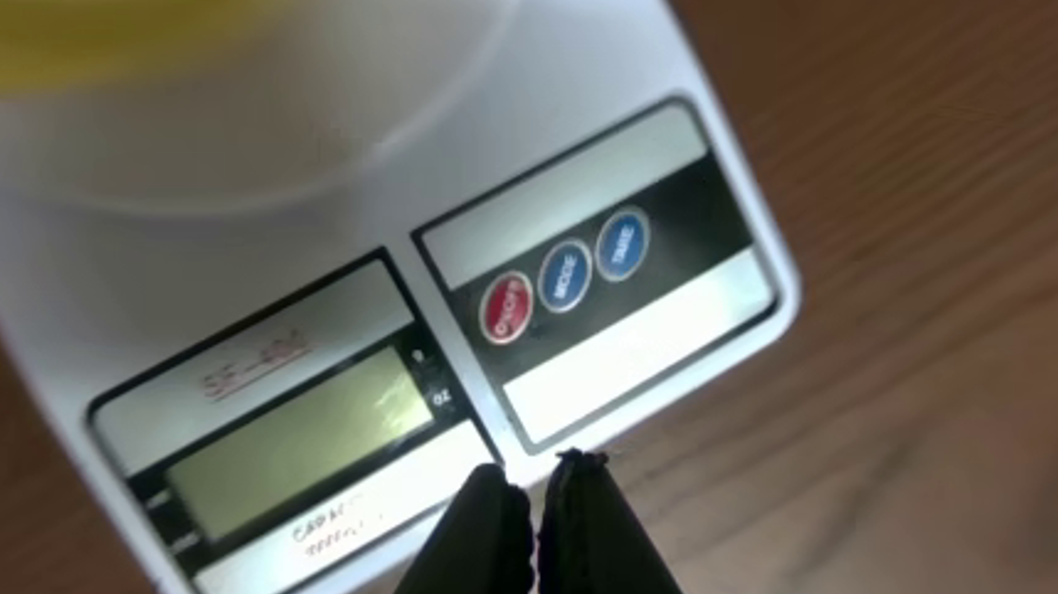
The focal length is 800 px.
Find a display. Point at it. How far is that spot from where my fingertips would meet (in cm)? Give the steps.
Where the fingertips would meet: pixel (539, 516), depth ≈ 9.5 cm
Display: pixel (361, 412), depth ≈ 16.6 cm
Forward = object depth - fingertip depth = 16.6 - 9.5 = 7.1 cm
Right of the fingertips ≈ -3.8 cm
Down from the fingertips ≈ 0.4 cm
Straight-line distance = √(forward² + right² + down²) = √(7.1² + (-3.8)² + 0.4²) = 8.1 cm
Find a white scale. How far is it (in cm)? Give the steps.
Location: (297, 346)
Edge pixels: (32, 395), (672, 19)
Size in pixels = √((672 - 32)² + (395 - 19)²) = 742 px
True size ≈ 15.1 cm
Distance from the camera = focal length × true size / size in pixels = 800 × 15.1 / 742 = 16.3 cm
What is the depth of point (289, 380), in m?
0.162
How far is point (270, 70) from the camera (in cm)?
14.9
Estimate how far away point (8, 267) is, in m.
0.154
